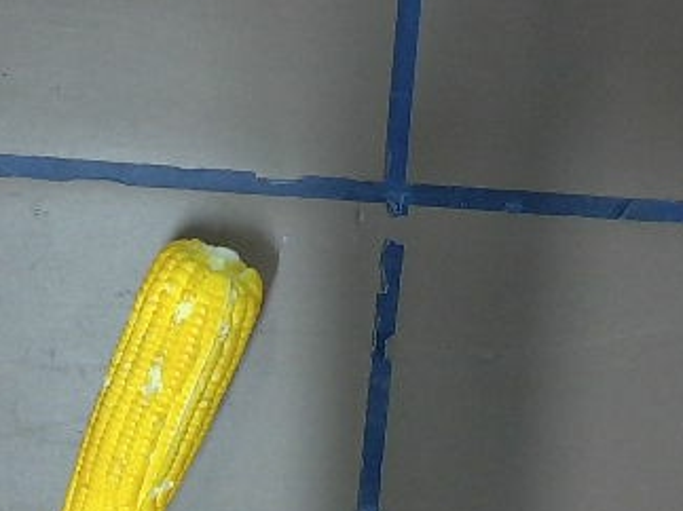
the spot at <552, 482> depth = 0.471 metres
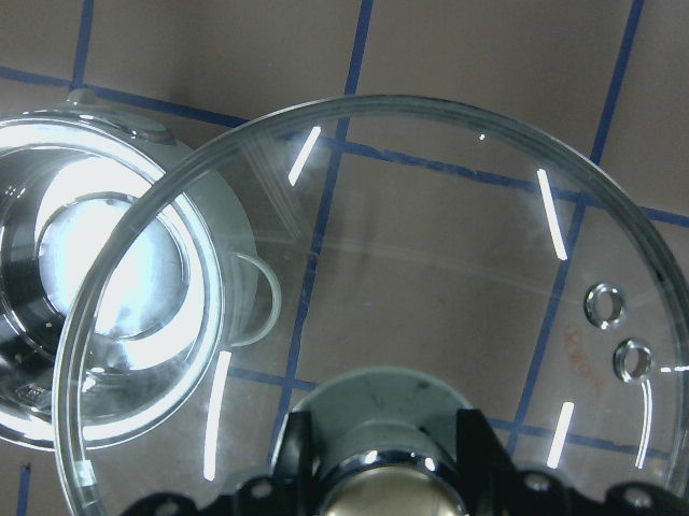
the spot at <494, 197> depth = 0.451 metres
